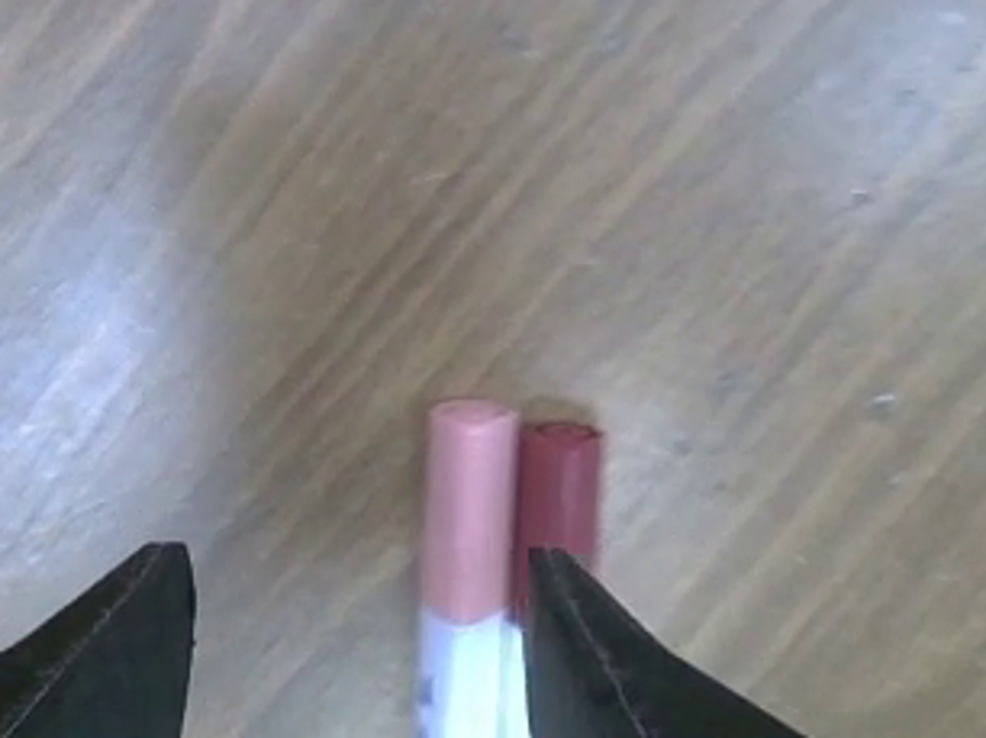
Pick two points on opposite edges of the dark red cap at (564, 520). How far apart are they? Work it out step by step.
True span ≈ 1.2 cm
Endpoints: (516, 518), (596, 522)
Span in pixels = √((596 - 516)² + (522 - 518)²) = 80 px
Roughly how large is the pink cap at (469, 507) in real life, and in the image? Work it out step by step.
True span ≈ 3.3 cm
Endpoints: (463, 623), (475, 401)
Span in pixels = √((475 - 463)² + (623 - 401)²) = 222 px
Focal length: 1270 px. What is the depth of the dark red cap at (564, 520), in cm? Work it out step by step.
Distance from the camera = focal length · true span / span in pixels = 1270 · 1.2 / 80 = 19.1 cm
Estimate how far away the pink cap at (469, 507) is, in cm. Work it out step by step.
Distance from the camera = focal length · true span / span in pixels = 1270 · 3.3 / 222 = 18.9 cm
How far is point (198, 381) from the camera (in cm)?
18.2
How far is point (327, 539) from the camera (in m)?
0.189
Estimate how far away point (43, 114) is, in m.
0.170
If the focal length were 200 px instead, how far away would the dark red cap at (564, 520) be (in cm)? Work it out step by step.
Distance from the camera = focal length · true span / span in pixels = 200 · 1.2 / 80 = 3.0 cm
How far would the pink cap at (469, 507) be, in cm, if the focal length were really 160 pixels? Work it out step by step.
Distance from the camera = focal length · true span / span in pixels = 160 · 3.3 / 222 = 2.4 cm
